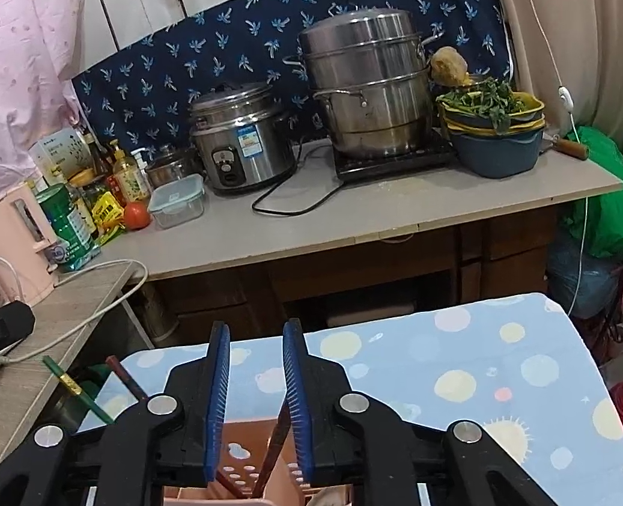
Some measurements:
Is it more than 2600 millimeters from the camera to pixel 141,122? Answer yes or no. no
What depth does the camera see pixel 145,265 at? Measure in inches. 28.9
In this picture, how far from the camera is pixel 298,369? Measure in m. 0.095
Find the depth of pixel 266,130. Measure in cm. 88.0
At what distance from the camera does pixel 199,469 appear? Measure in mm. 63
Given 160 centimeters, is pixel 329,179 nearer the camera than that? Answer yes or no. yes
